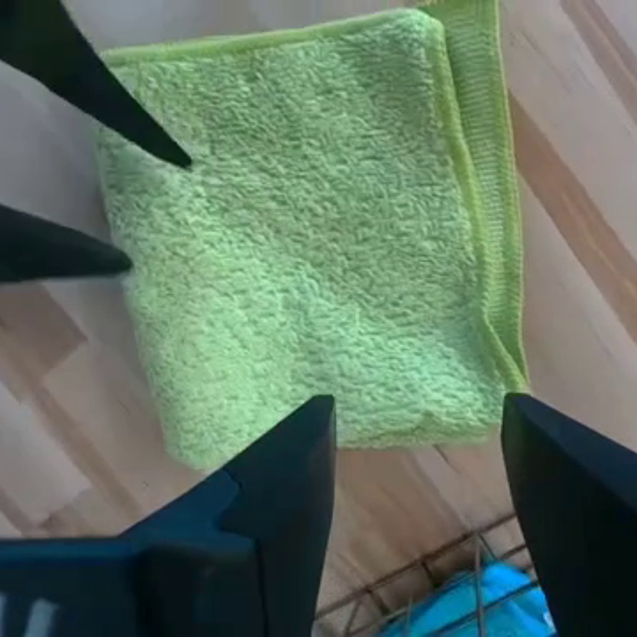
How should the jaws travel relative to themselves to get to the lime towel @ (x=322, y=248)?
=> The three-part move needed to put the fingertips on the lime towel @ (x=322, y=248) is 27 millimeters left, 7 millimeters up and 109 millimeters forward.
